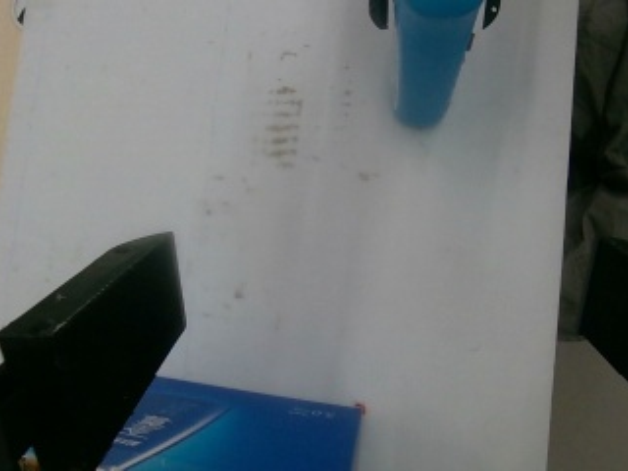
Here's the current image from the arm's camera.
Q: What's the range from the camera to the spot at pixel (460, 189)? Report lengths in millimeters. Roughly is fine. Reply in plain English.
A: Close to 341 millimetres.
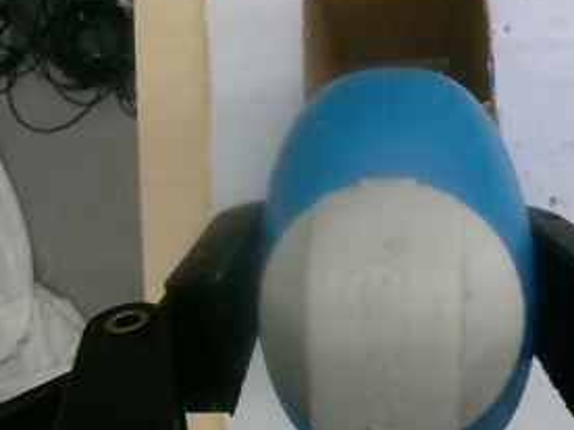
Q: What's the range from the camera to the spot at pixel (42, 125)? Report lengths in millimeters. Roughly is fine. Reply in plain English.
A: Close to 1310 millimetres.
